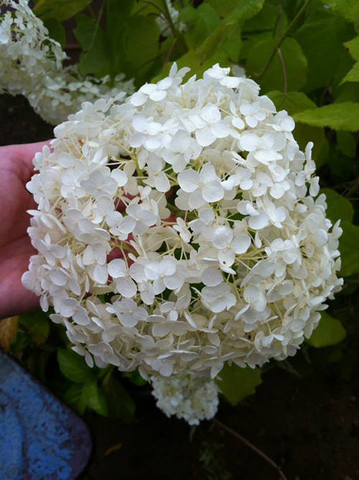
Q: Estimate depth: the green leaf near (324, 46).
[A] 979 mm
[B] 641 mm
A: [B]
